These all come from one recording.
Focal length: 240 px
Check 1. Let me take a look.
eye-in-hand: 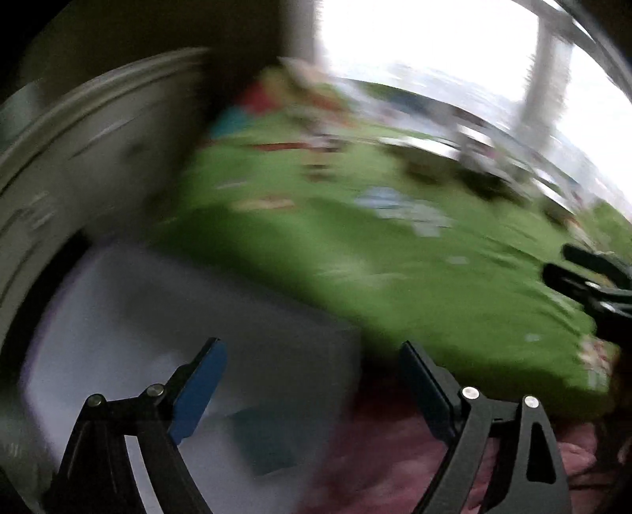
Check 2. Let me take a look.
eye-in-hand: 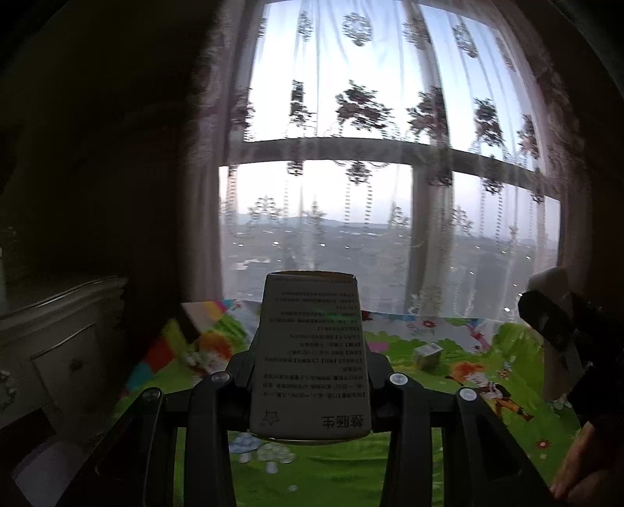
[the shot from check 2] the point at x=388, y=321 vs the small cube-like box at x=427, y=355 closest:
The small cube-like box at x=427, y=355
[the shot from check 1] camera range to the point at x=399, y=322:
6.5 inches
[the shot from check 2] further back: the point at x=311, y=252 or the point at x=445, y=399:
The point at x=311, y=252
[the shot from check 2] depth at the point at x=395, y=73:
21.7 inches
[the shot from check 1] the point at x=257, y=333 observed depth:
7.1 inches
